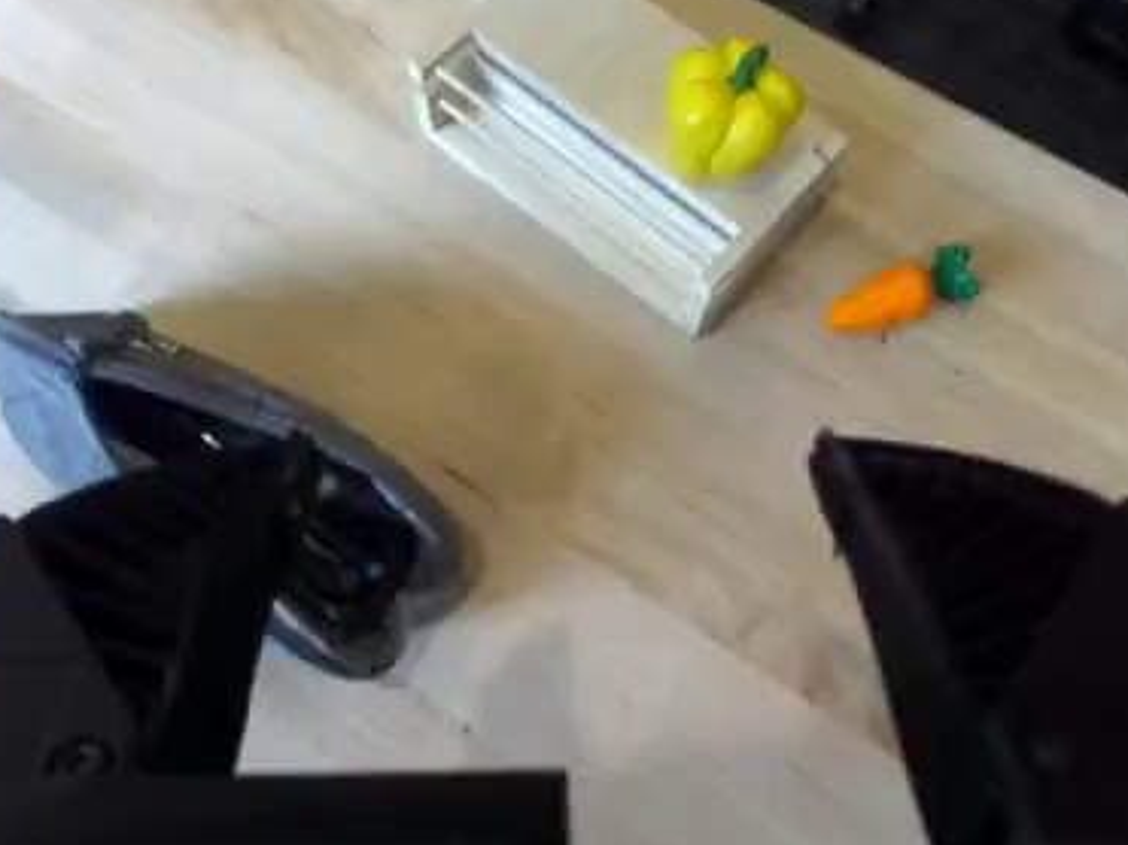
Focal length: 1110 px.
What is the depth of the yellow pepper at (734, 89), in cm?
48.2
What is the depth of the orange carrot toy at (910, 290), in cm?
54.0
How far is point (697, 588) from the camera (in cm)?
51.6
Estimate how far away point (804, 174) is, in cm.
52.6
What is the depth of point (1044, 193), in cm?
58.3
